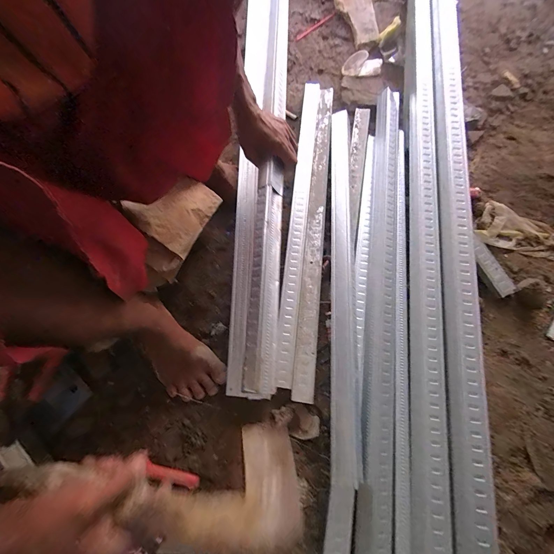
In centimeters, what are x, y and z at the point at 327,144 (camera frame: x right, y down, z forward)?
(11.3, -29.5, 62.4)

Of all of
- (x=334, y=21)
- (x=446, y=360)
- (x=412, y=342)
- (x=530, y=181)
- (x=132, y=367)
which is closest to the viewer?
(x=446, y=360)

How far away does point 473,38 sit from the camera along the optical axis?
2.439ft

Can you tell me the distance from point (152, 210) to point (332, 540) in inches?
22.04

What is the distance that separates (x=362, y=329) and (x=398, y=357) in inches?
2.81

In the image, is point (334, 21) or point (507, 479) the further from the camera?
point (334, 21)

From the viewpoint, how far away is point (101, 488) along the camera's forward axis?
0.256 metres

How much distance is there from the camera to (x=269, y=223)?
0.433 meters

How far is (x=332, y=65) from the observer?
2.463 feet

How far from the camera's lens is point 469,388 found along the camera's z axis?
36.7 cm

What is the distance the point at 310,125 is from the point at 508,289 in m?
0.538

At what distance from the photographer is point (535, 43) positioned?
729mm

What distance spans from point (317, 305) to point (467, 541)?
343 mm

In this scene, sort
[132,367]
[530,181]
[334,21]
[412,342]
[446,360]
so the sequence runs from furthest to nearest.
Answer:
[334,21]
[530,181]
[132,367]
[412,342]
[446,360]

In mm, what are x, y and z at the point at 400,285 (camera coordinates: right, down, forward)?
(218, 15, 491)

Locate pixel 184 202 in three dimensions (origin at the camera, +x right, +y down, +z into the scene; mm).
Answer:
(-170, -136, 511)

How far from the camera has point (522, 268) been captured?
551 millimetres

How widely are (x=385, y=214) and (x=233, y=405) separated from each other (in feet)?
1.448

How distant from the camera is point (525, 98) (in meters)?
0.689

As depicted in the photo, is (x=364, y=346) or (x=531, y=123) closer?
(x=364, y=346)

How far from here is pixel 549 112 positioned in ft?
2.181

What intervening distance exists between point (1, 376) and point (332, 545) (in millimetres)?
564
